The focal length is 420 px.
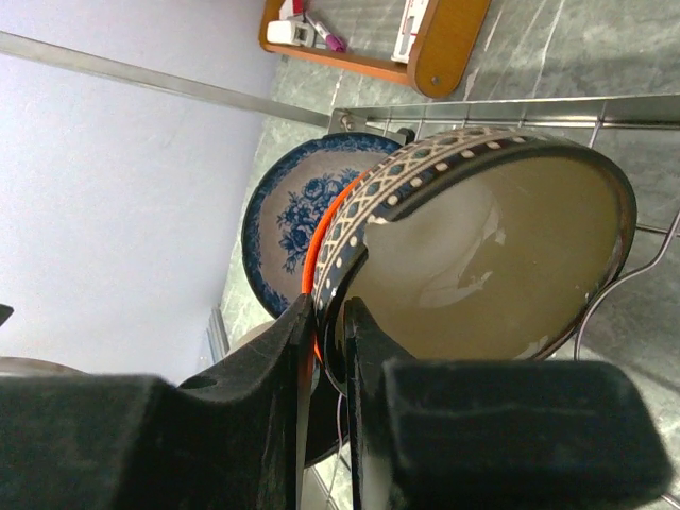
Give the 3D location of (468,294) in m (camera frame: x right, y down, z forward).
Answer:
(0.050, 0.018, 0.174)

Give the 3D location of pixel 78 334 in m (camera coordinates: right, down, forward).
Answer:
(-0.544, 0.166, 0.833)

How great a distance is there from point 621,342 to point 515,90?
15.8 cm

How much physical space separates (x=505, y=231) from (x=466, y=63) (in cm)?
18.4

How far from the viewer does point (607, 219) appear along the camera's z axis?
0.486ft

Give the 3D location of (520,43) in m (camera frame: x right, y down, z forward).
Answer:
(0.107, -0.130, 0.257)

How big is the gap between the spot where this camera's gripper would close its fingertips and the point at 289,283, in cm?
8.6

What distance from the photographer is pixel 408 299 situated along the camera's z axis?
0.168 meters

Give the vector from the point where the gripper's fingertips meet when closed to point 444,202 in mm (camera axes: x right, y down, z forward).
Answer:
(39, -35, 6)

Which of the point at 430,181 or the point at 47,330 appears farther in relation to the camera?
the point at 47,330

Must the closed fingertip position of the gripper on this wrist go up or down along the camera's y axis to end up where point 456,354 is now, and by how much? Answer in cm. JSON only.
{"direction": "down", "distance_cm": 2.6}

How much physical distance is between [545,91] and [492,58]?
56 mm

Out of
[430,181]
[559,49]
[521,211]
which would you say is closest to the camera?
[430,181]

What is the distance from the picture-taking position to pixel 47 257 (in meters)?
0.740

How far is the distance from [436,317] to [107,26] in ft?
2.286

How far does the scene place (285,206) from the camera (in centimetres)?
24.4

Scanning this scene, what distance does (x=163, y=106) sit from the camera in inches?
27.44

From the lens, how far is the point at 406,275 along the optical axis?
16.5 centimetres

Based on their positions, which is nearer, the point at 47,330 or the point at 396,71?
the point at 396,71

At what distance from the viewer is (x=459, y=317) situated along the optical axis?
17.5cm

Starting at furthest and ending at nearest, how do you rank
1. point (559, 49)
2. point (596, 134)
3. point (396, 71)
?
point (396, 71), point (559, 49), point (596, 134)

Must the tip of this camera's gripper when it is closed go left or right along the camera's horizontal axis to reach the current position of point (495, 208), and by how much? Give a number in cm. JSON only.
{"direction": "right", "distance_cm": 5.8}

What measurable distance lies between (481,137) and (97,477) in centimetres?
12.3

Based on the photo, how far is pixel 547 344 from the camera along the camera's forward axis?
17.7 centimetres

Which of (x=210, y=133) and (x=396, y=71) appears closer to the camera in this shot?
(x=396, y=71)

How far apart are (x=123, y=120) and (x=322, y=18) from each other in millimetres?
377

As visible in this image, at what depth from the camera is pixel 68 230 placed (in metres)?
0.733
